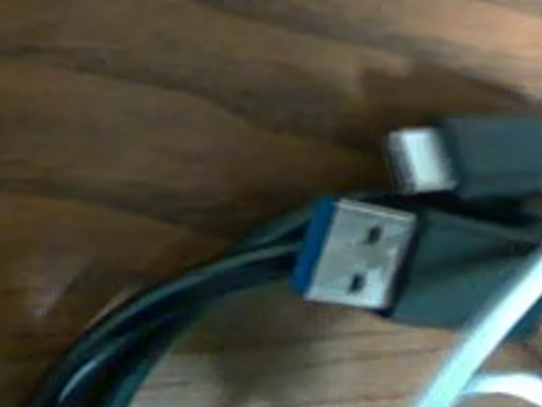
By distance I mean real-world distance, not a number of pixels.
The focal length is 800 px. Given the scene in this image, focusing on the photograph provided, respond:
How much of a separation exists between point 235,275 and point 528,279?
39mm

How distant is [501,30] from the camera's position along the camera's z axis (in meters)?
0.115

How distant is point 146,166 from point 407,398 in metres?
0.056

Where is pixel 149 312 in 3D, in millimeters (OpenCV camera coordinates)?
(-15, 13, 97)

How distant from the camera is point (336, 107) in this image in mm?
106

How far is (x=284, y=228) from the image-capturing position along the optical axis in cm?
10.3

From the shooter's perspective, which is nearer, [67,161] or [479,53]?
[67,161]

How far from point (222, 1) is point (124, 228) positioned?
29mm

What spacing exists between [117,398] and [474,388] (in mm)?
57

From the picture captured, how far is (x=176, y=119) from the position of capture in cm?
9.7

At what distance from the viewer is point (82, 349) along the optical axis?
95 millimetres

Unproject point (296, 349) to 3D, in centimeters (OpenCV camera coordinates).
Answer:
(0.4, 2.1, 11.2)

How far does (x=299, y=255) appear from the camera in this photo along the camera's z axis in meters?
0.099

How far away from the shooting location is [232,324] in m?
0.106

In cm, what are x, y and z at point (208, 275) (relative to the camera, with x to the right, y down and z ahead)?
(-0.8, 0.9, 10.0)

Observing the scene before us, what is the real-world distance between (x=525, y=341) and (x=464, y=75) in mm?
45

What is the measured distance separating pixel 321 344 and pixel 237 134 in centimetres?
3.3

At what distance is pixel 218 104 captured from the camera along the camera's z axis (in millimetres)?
99

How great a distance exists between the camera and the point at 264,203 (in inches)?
4.12
